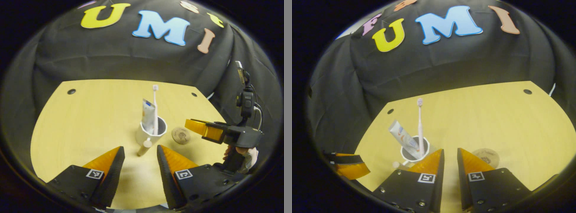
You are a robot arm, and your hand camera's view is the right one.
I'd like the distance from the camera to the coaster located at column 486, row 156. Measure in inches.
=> The distance between the lens and the coaster located at column 486, row 156 is 7.8 inches.
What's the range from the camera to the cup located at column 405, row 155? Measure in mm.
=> From the lens, the cup located at column 405, row 155 is about 192 millimeters away.
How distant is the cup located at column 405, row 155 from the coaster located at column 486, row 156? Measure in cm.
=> The vector from the coaster located at column 486, row 156 to the cup located at column 405, row 155 has a length of 21.2 centimeters.
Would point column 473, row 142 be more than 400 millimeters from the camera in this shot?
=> no
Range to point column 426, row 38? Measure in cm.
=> The z-distance from the camera to point column 426, row 38 is 42.4 centimeters.
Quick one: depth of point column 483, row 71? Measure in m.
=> Relative to the camera, point column 483, row 71 sits at a depth of 0.476 meters.
